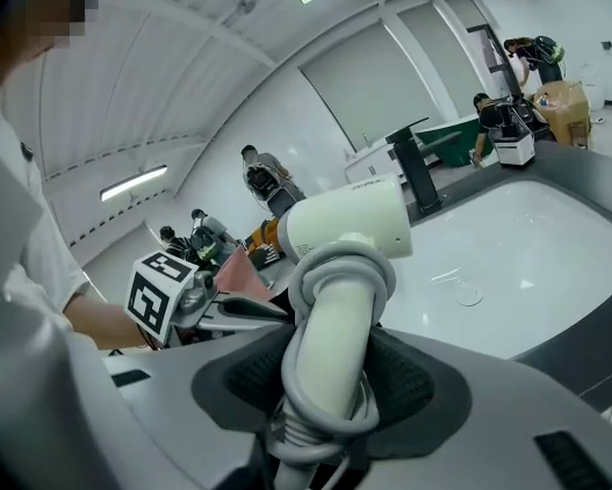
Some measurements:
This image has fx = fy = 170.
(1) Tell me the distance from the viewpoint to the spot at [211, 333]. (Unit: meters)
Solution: 0.178 meters.
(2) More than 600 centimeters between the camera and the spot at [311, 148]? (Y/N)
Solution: N.
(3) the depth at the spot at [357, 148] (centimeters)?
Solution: 257.1 centimeters.
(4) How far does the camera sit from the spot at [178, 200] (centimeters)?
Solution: 416.1 centimeters.
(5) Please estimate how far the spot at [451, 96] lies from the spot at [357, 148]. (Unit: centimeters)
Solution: 174.6 centimeters.
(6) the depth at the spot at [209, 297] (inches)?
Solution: 8.5 inches.
